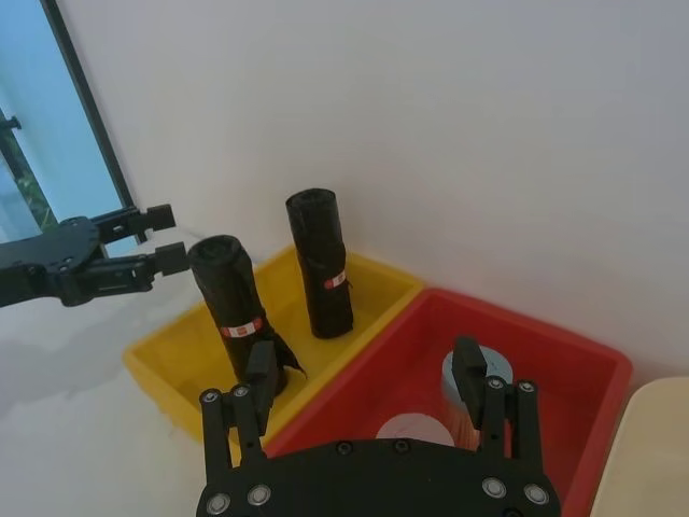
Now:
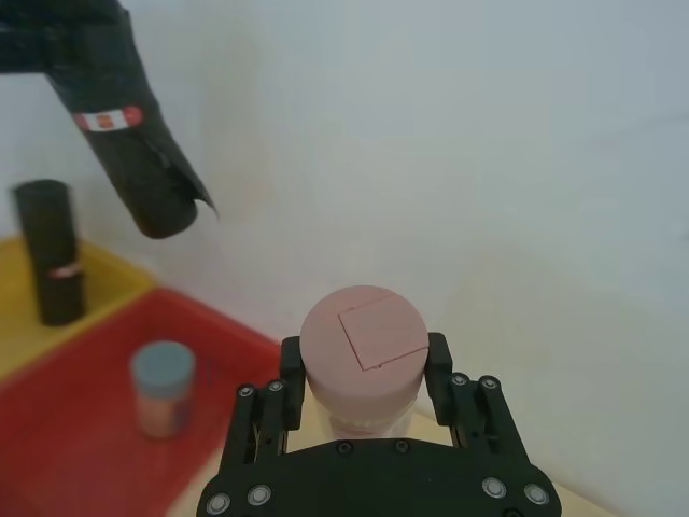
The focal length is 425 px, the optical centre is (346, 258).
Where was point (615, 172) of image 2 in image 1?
out of view
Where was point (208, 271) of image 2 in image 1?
[480, 262]
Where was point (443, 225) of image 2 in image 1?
out of view
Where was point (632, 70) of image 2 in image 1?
out of view
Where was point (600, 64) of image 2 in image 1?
out of view
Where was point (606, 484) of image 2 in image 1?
out of view
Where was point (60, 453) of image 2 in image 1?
hidden
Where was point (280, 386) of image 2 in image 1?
on the gripper
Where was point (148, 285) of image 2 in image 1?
[419, 287]
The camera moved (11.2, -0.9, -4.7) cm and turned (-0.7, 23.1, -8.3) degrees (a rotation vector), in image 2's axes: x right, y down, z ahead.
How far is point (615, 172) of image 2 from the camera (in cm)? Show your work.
Same point in image 1: out of view, so can't triangulate
Depth ≈ 25.5 cm
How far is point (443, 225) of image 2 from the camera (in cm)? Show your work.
Same point in image 1: out of view, so can't triangulate
Depth ≈ 32.1 cm
